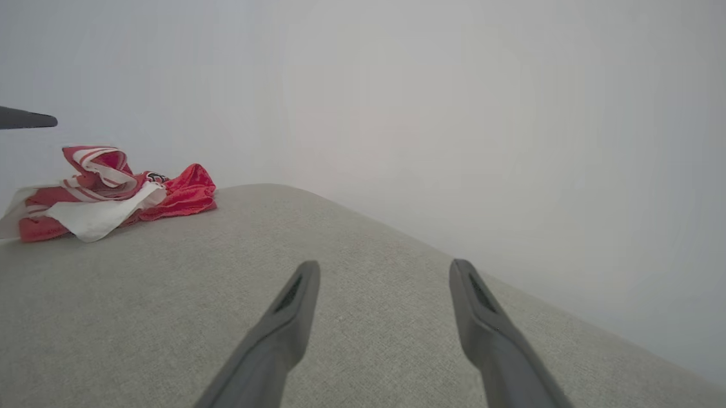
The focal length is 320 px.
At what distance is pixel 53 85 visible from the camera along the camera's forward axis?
2.122 feet

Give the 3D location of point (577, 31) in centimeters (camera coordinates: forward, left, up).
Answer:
(35.4, -24.2, 19.6)

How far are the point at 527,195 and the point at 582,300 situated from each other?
0.162 metres

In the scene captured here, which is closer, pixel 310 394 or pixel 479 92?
pixel 310 394

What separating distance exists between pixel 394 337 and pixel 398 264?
0.108 meters

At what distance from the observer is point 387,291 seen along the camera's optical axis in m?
0.301

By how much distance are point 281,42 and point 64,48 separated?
16.49 inches

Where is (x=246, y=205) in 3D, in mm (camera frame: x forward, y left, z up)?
(468, 166, -3)

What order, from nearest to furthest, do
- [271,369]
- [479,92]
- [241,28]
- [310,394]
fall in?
[271,369], [310,394], [479,92], [241,28]

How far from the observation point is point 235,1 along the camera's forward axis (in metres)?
0.824

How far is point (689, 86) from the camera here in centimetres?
30.2

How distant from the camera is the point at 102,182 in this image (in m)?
0.403

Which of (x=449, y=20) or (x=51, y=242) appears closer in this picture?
(x=51, y=242)

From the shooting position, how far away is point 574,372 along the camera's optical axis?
23.1cm

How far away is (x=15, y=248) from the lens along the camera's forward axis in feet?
1.169

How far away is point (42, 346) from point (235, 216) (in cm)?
22.6

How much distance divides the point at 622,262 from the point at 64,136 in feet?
3.341

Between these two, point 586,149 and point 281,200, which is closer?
point 586,149

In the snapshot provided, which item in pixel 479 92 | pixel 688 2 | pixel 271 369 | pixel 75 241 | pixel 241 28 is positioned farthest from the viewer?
pixel 241 28

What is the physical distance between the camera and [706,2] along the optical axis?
0.278 m

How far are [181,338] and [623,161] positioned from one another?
47.4 centimetres

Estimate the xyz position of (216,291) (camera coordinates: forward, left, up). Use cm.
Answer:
(28.8, 12.9, -7.8)

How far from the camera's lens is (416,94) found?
0.514m
